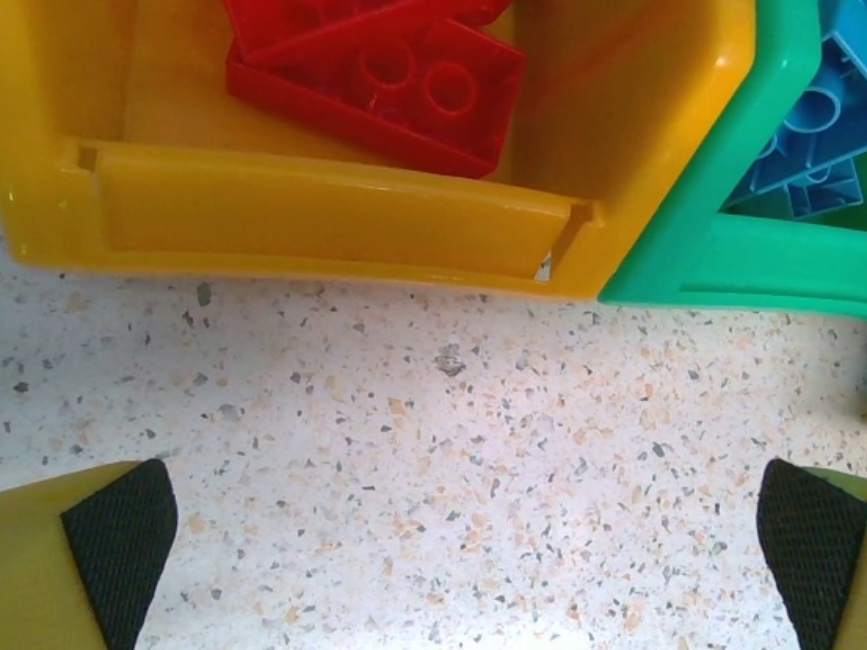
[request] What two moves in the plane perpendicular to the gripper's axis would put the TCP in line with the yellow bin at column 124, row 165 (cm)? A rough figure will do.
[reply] Shift it 6 cm to the left and 4 cm up.
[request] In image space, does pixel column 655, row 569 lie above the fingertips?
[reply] No.
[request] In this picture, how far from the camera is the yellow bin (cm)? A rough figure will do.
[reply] 10 cm.
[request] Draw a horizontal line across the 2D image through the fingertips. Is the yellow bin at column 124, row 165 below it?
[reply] No.
